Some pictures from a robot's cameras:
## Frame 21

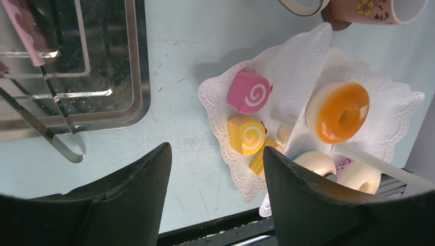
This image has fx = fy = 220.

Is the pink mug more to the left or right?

Right

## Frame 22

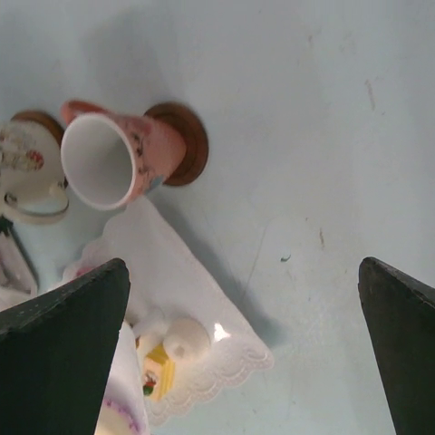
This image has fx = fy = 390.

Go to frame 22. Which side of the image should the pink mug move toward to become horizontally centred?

Right

